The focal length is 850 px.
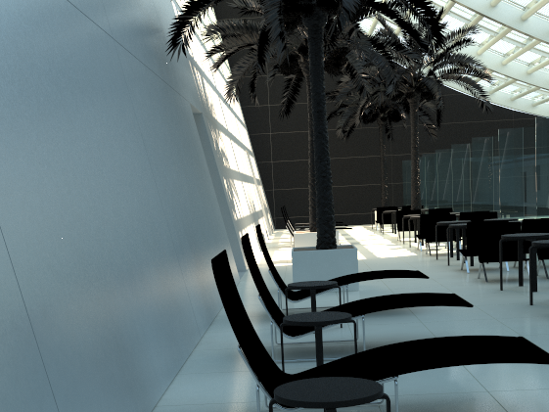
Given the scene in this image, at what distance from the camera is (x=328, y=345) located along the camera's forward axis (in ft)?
27.4

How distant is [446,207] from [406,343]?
1970 cm

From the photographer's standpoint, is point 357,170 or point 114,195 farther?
point 357,170

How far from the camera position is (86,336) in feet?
16.4

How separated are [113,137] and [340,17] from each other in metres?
4.83

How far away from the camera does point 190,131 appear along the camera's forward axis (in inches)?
556

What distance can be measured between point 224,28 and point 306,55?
1822 mm

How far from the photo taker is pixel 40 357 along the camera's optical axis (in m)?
4.13

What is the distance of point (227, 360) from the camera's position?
784 centimetres

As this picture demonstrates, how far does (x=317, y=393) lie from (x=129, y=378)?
1.95 m

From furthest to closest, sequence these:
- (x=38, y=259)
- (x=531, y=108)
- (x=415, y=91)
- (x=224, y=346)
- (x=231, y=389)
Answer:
(x=531, y=108)
(x=415, y=91)
(x=224, y=346)
(x=231, y=389)
(x=38, y=259)

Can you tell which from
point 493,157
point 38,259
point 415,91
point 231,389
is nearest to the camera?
point 38,259

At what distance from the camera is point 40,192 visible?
4.97m

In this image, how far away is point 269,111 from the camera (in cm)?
3812

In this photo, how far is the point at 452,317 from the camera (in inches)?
384

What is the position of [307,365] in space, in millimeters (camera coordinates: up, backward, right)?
(-1405, -7417, 293)

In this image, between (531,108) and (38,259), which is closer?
(38,259)

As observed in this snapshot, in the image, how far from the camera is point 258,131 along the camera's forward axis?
38140 millimetres

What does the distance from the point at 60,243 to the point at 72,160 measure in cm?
104

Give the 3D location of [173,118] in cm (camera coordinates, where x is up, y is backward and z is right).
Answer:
(122, -1237, -144)

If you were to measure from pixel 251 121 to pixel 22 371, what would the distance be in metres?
34.6

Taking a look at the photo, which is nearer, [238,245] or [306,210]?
[238,245]

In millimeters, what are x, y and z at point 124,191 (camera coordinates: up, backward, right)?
(119, -7392, -1287)
